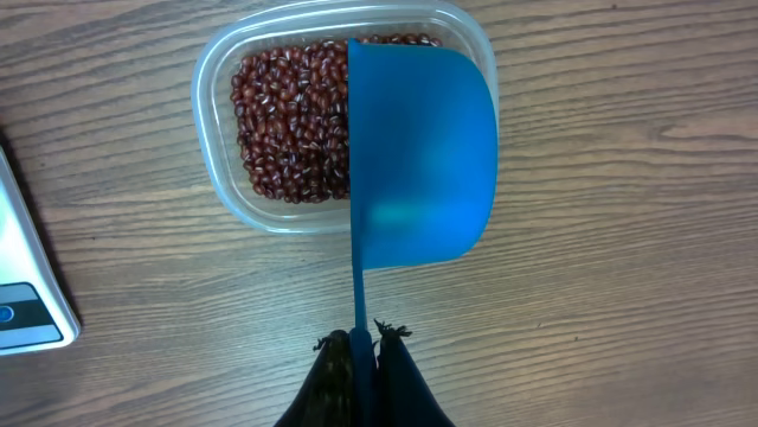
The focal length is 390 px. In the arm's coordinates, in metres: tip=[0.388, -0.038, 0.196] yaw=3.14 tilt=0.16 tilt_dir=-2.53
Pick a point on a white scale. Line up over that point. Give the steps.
White scale: at (38, 319)
Going straight down, the gripper lands at: (343, 187)
Gap right in the image ≈ -0.224 m
Gap up in the image ≈ -0.101 m
Image right, in the arm's axes = (cos(yaw), sin(yaw)) = (cos(3.14), sin(3.14)) = (-1.000, 0.002)
Image up, in the arm's axes = (-sin(yaw), cos(yaw)) = (-0.002, -1.000)
Move = gap right * image right + gap up * image up = -0.224 * (-1.000, 0.002) + (-0.101) * (-0.002, -1.000) = (0.224, 0.101) m
Target = tip + move = (0.388, -0.038) + (0.224, 0.101) = (0.612, 0.063) m
Distance to move = sqrt(0.224^2 + 0.101^2) = 0.246 m
Lined up before moving (within 0.02 m)? 0.246 >= 0.02, so no
